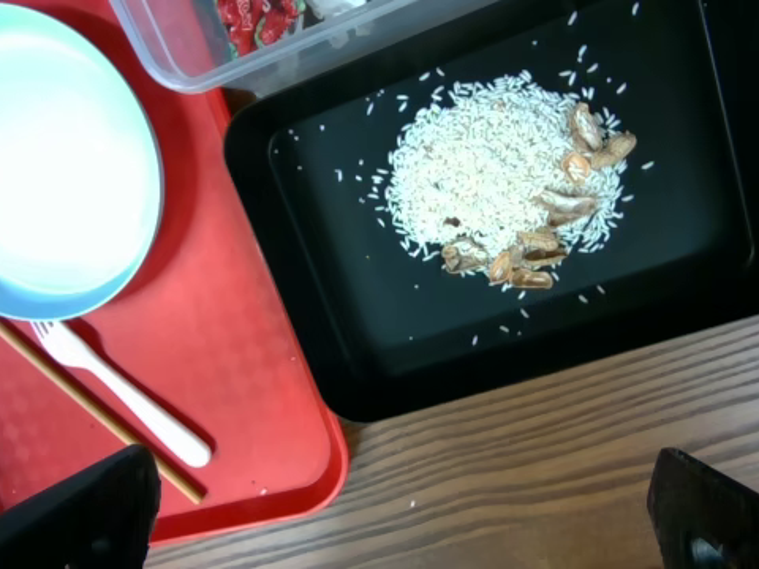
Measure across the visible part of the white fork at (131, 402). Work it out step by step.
True size ≈ 14.7 cm
Opposite edges: (36, 322), (205, 464)
Size in the image = √((205 − 36)² + (464 − 322)²) = 221 px
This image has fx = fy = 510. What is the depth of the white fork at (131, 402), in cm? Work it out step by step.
Depth = focal length × true size ÷ size in the image = 510 × 14.7 ÷ 221 = 33.9 cm
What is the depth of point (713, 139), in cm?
27.5
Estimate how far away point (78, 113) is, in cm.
30.8
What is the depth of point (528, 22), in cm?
26.8
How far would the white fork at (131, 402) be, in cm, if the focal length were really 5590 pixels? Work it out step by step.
Depth = focal length × true size ÷ size in the image = 5590 × 14.7 ÷ 221 = 371.8 cm
